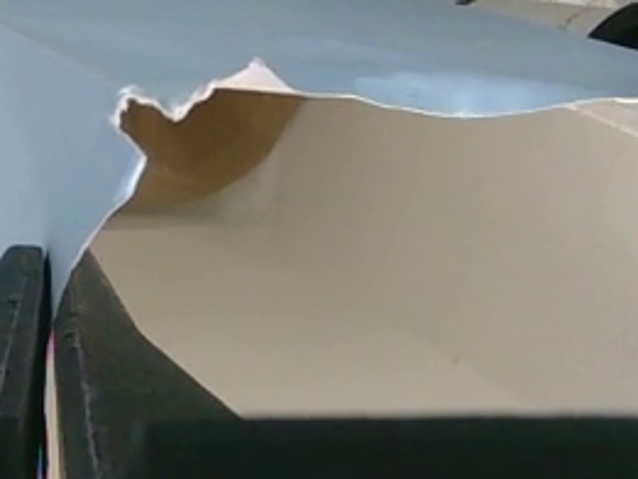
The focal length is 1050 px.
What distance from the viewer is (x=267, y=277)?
1.250 feet

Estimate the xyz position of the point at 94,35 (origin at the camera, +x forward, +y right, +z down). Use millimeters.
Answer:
(150, -33, -30)

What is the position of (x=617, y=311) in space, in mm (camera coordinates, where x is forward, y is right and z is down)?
(305, 76, 18)

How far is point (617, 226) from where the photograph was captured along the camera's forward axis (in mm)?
306

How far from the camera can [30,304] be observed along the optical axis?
114mm

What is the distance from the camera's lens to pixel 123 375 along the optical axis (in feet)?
0.310

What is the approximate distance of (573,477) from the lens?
0.121ft

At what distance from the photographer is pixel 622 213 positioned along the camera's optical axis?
305 mm

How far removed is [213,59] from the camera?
0.143 meters

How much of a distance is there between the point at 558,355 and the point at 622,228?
40 millimetres

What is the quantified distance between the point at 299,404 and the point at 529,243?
8.2 centimetres

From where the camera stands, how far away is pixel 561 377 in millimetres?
316

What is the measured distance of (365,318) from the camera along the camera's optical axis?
1.193ft

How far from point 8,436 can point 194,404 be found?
1.6 cm

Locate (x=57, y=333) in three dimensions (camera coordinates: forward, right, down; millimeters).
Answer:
(109, -27, 10)
